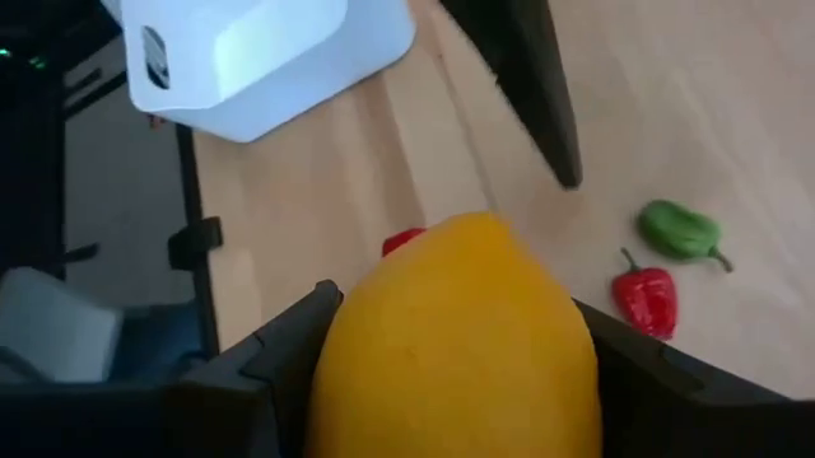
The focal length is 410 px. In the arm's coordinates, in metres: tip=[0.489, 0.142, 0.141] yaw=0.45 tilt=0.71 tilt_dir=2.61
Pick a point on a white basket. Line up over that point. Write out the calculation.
White basket: at (250, 59)
Going straight down, the gripper lands at: (450, 301)
Error right in the picture ~ -0.223 m
Error up in the picture ~ 0.216 m
Picture right, in the arm's axes = (cos(yaw), sin(yaw)) = (cos(0.45), sin(0.45)) = (0.900, 0.435)
Picture up, in the arm's axes = (-sin(yaw), cos(yaw)) = (-0.435, 0.900)
Move = error right * picture right + error up * picture up = -0.223 * (0.900, 0.435) + 0.216 * (-0.435, 0.900) = (-0.295, 0.097) m
New position = tip + move = (0.489, 0.142) + (-0.295, 0.097) = (0.194, 0.239) m
Length of the move = sqrt((-0.295)**2 + 0.097**2) = 0.311 m
Lined up before moving (within 0.02 m)? 0.311 >= 0.02, so no
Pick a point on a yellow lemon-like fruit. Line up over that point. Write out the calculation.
Yellow lemon-like fruit: at (456, 374)
Going straight down, the gripper lands at: (450, 301)
Error right in the picture ~ 0.016 m
Error up in the picture ~ -0.012 m
Picture right, in the arm's axes = (cos(yaw), sin(yaw)) = (cos(0.45), sin(0.45)) = (0.900, 0.435)
Picture up, in the arm's axes = (-sin(yaw), cos(yaw)) = (-0.435, 0.900)
Move = error right * picture right + error up * picture up = 0.016 * (0.900, 0.435) + (-0.012) * (-0.435, 0.900) = (0.020, -0.004) m
New position = tip + move = (0.489, 0.142) + (0.020, -0.004) = (0.509, 0.138) m
Length of the move = sqrt(0.020**2 + (-0.004)**2) = 0.02040 m
Lined up before moving (within 0.02 m)? 0.02040 >= 0.02, so no
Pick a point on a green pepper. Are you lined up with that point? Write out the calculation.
Green pepper: at (680, 233)
Going straight down, the gripper lands at: (450, 301)
Error right in the picture ~ 0.073 m
Error up in the picture ~ 0.036 m
Picture right, in the arm's axes = (cos(yaw), sin(yaw)) = (cos(0.45), sin(0.45)) = (0.900, 0.435)
Picture up, in the arm's axes = (-sin(yaw), cos(yaw)) = (-0.435, 0.900)
Move = error right * picture right + error up * picture up = 0.073 * (0.900, 0.435) + 0.036 * (-0.435, 0.900) = (0.050, 0.064) m
New position = tip + move = (0.489, 0.142) + (0.050, 0.064) = (0.539, 0.206) m
Length of the move = sqrt(0.050**2 + 0.064**2) = 0.081 m
Lined up (within 0.02 m)? 0.081 >= 0.02, so no
